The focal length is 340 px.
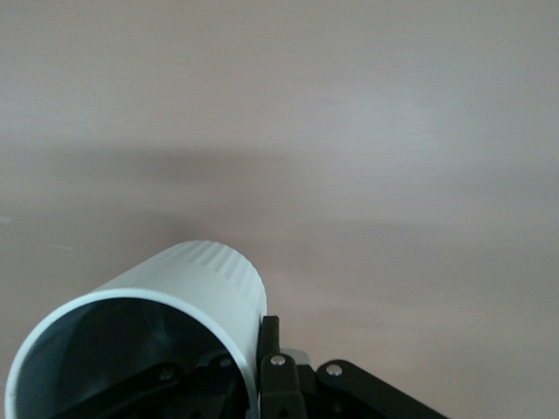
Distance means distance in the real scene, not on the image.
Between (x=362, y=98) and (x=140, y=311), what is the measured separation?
0.822 ft

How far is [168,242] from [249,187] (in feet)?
0.322

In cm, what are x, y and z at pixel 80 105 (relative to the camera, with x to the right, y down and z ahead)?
(-18.6, -9.8, 30.9)

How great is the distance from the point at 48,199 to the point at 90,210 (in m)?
0.042

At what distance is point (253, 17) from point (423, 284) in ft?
0.981

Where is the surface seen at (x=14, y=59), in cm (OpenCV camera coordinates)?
(-24.1, -13.6, 30.2)

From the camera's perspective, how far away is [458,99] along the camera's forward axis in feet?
1.004

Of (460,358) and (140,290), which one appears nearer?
(140,290)

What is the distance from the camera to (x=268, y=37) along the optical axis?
11.70 inches

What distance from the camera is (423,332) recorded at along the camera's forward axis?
35.0 centimetres

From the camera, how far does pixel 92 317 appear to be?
136mm

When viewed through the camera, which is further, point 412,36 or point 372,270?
point 372,270

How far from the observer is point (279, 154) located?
0.317 m

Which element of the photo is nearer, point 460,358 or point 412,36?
point 412,36

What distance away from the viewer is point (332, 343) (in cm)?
35.3

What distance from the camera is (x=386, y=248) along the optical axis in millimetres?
333

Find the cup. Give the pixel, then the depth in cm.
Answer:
(202, 297), 11.5 cm

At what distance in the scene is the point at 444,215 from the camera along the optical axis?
327 millimetres
